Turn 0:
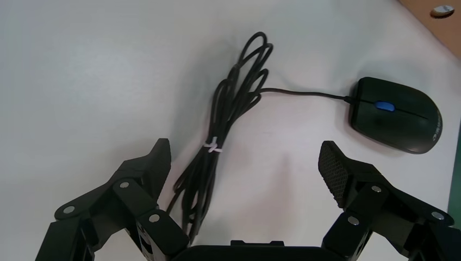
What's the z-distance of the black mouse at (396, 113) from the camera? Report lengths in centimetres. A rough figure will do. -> 22cm
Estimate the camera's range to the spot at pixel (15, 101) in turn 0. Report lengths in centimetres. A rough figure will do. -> 15cm
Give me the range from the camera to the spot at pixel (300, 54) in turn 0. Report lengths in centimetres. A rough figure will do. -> 22cm
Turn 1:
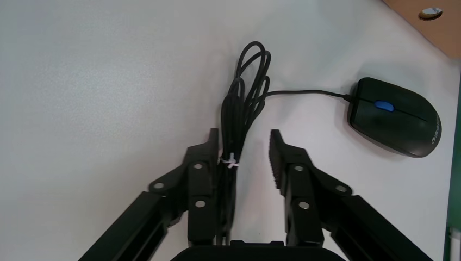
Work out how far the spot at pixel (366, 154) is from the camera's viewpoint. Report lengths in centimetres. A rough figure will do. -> 23cm
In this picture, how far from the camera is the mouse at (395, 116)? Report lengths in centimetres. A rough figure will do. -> 22cm
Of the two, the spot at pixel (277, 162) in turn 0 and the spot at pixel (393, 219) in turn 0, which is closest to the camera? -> The spot at pixel (393, 219) in turn 0
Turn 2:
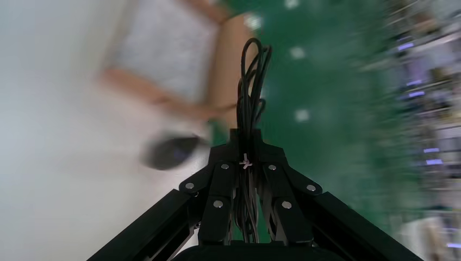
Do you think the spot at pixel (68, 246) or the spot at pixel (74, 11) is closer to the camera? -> The spot at pixel (68, 246)
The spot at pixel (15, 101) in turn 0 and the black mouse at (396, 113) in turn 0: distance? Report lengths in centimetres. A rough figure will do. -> 30cm
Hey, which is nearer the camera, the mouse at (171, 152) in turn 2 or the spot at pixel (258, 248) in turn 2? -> The spot at pixel (258, 248) in turn 2
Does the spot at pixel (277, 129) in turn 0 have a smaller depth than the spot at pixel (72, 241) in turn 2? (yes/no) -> Yes
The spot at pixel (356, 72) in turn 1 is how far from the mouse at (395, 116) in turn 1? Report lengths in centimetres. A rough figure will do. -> 5cm
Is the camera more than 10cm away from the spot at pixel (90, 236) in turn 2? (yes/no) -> Yes
